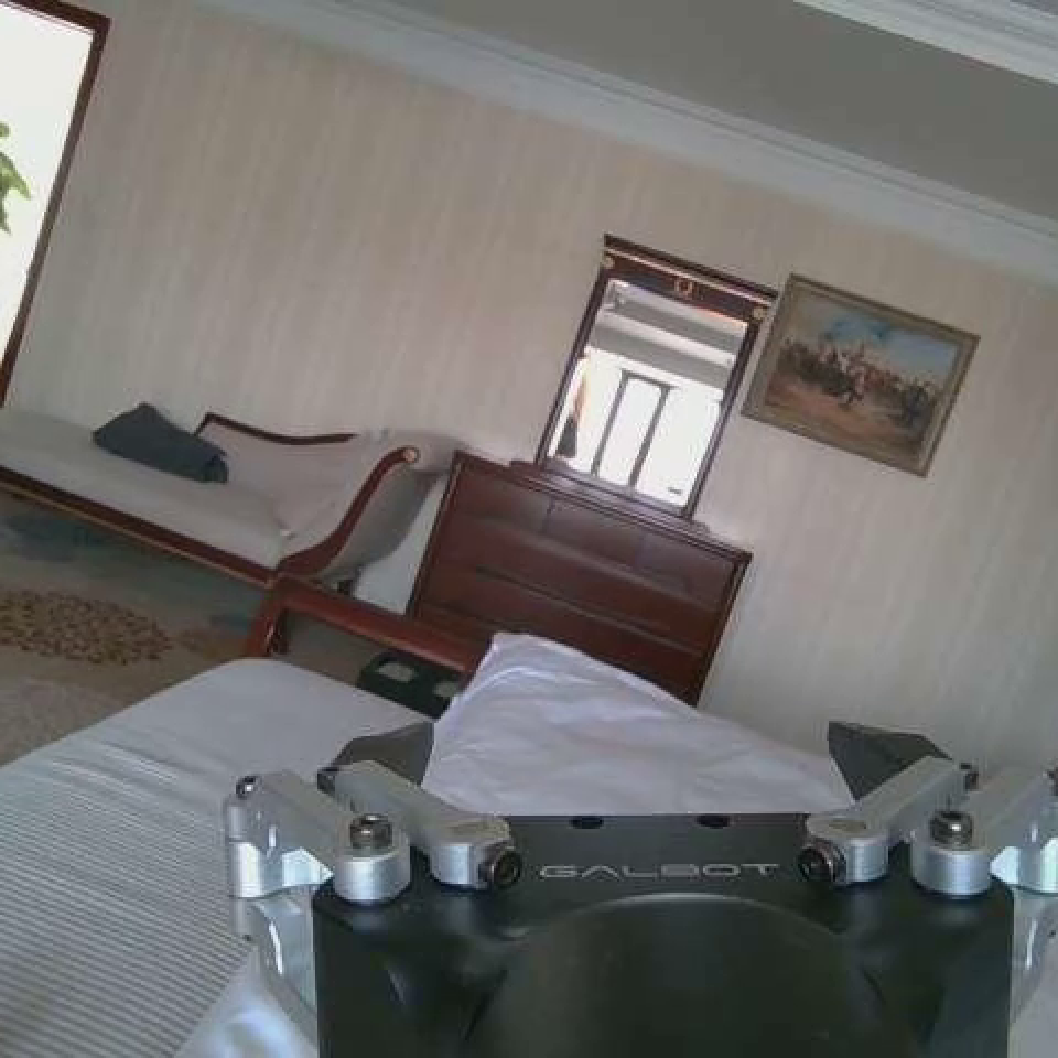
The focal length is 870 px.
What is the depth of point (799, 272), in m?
3.534
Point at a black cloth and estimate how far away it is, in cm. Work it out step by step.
Position in the image: (137, 435)
Edges: (109, 422), (226, 461)
Apparent size = √((226 − 109)² + (461 − 422)²) = 123 px
Real size ≈ 46.1 cm
Depth = focal length × real size ÷ apparent size = 870 × 46.1 ÷ 123 = 326.1 cm
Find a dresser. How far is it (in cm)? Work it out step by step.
Position in the image: (534, 552)
Edges: (434, 530), (725, 627)
Apparent size = √((725 − 434)² + (627 − 530)²) = 307 px
Real size ≈ 114.0 cm
Depth = focal length × real size ÷ apparent size = 870 × 114.0 ÷ 307 = 323.1 cm
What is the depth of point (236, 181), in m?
3.654
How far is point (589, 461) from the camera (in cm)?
361.3
